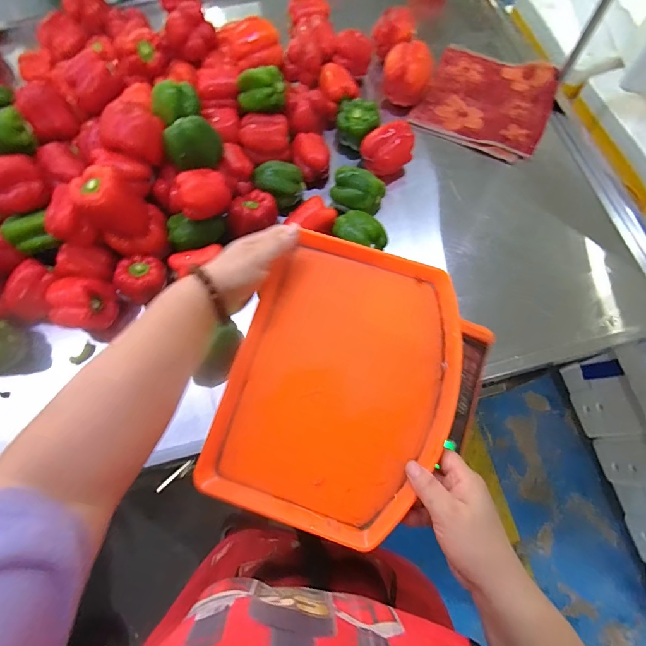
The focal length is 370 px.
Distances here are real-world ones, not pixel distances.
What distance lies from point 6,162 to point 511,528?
152.3 centimetres

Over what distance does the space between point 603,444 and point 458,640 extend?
1147 millimetres

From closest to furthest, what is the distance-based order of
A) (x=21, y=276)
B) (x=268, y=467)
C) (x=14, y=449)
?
(x=14, y=449), (x=268, y=467), (x=21, y=276)

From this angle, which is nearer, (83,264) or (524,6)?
(83,264)

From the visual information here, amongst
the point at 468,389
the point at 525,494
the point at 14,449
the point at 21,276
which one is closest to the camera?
the point at 14,449

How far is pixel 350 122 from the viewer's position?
0.702 meters

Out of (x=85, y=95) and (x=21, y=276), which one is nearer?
(x=21, y=276)

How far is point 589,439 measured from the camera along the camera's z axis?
45.69 inches

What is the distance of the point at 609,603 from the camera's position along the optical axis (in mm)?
1109

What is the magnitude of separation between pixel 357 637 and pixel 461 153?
0.783 m

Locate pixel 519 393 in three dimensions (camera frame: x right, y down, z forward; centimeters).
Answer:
(68.7, 24.7, 129.1)

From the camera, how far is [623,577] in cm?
112.2

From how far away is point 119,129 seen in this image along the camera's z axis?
22.45 inches

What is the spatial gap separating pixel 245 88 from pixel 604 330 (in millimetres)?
725

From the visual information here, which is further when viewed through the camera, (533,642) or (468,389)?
(468,389)

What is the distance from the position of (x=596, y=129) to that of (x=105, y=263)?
1.173 meters

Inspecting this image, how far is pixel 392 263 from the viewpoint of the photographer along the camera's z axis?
40.2 centimetres

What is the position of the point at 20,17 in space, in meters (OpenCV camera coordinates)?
(-0.799, -0.807, 0.983)

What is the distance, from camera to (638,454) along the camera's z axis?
3.218 feet

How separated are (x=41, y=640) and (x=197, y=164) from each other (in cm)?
59.2

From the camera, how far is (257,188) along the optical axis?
66.7cm

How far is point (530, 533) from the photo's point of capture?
118.1 centimetres

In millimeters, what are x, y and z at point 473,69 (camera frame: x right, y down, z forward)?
(333, -560, 813)
